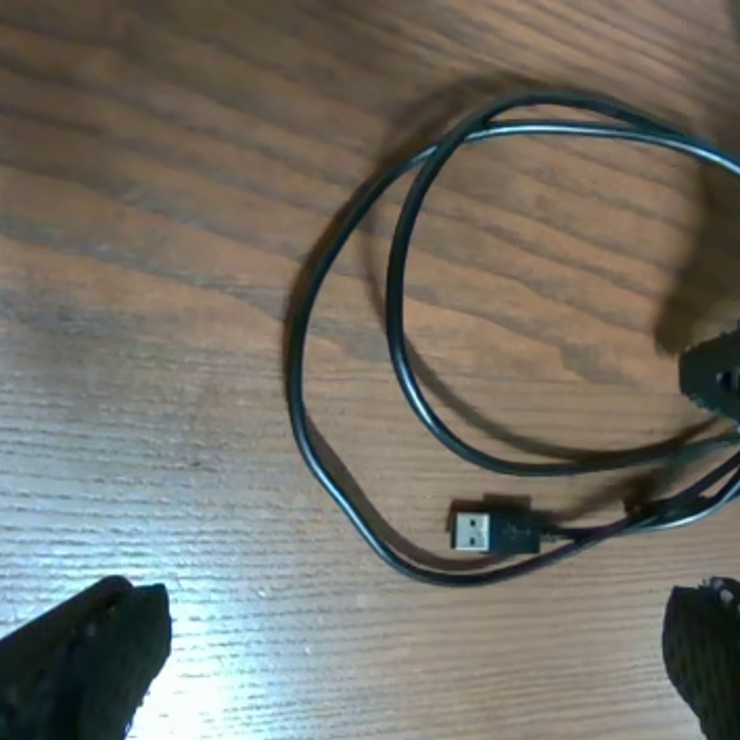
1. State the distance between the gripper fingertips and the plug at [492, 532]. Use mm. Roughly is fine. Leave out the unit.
142
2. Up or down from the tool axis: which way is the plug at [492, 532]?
down
